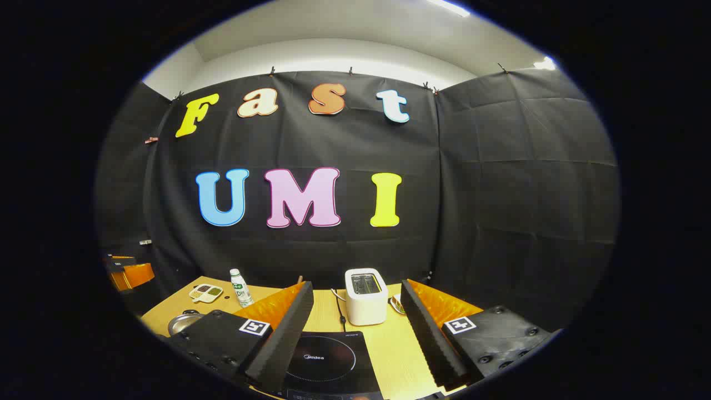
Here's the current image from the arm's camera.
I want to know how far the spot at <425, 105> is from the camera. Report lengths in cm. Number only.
103.2
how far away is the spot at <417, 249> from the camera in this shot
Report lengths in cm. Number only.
98.5
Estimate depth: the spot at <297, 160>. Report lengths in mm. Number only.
824
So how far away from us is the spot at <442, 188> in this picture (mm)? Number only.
1001
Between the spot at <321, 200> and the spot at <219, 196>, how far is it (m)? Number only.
0.559
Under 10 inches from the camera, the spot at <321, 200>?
Nope.
